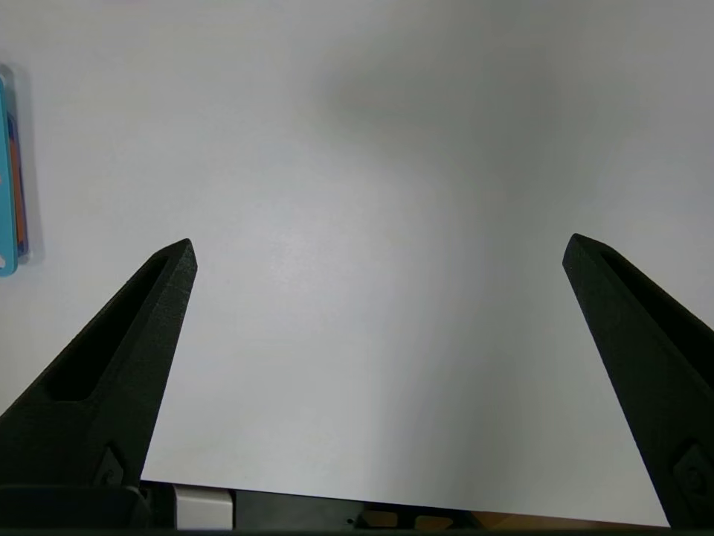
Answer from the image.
farther from lens, the point at column 667, row 44 or the point at column 342, row 464 - The point at column 342, row 464
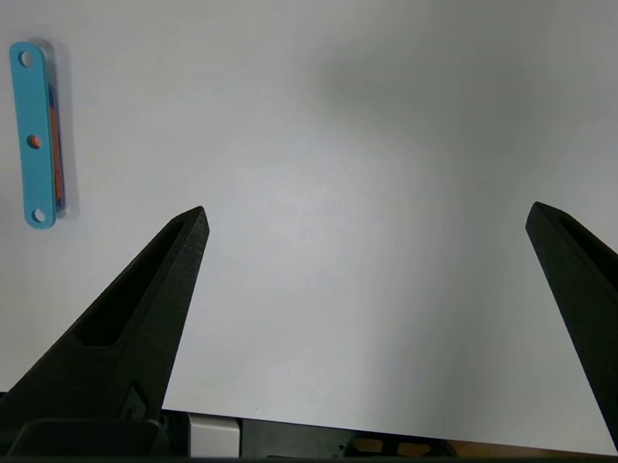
farther from lens, the point at column 596, row 74 or the point at column 428, row 335 - The point at column 428, row 335
